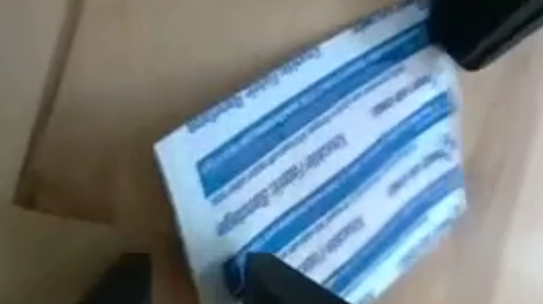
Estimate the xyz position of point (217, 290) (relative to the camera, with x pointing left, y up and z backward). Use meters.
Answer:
(0.010, -0.024, -0.115)

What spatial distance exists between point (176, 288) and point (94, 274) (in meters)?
0.017

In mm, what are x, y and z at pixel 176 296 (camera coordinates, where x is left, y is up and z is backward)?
(16, -25, -111)

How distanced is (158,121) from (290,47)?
0.031 m

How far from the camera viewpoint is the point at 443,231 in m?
0.168

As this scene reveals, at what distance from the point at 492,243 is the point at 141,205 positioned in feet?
0.373

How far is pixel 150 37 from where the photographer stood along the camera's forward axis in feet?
0.330

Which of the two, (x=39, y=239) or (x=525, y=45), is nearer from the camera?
(x=39, y=239)

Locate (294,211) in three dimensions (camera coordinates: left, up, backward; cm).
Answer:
(-0.4, -1.1, -12.6)

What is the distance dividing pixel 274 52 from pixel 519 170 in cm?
9.7

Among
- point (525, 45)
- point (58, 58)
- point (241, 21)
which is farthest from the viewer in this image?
point (525, 45)

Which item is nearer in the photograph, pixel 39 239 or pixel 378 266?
pixel 39 239

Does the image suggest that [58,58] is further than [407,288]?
No

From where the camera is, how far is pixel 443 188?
16.2 centimetres

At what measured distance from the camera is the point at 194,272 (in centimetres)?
11.1

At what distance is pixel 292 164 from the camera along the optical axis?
12.4cm

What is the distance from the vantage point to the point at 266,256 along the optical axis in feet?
0.345

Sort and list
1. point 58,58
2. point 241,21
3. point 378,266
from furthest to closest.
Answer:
point 378,266 → point 241,21 → point 58,58

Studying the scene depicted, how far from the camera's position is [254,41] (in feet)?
0.380

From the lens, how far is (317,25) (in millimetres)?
126

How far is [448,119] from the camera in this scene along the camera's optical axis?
159mm

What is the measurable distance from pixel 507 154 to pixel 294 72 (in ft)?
0.274

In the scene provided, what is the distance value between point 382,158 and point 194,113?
0.163 feet
